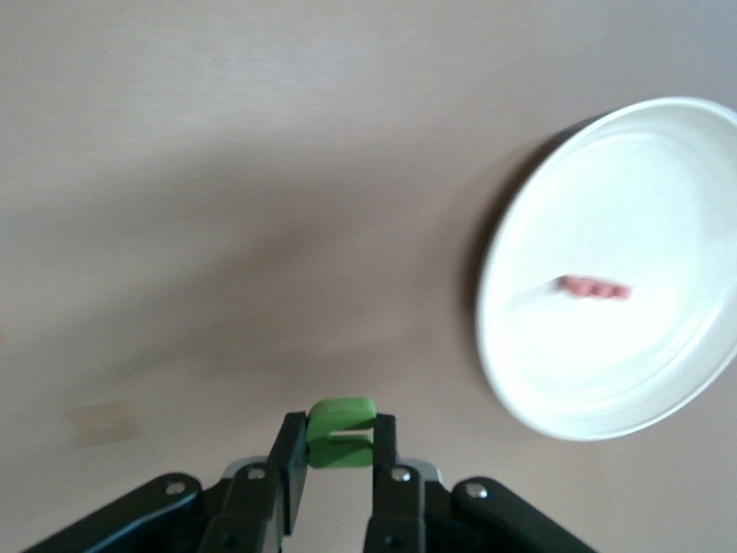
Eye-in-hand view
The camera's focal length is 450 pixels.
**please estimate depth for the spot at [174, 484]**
11.0 cm

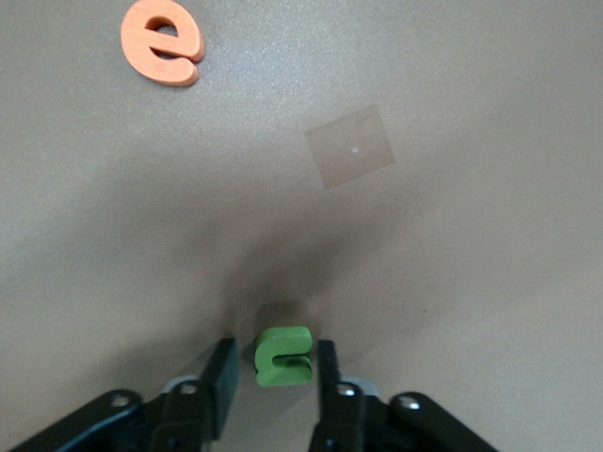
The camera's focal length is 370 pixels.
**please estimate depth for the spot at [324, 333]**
15.9 cm

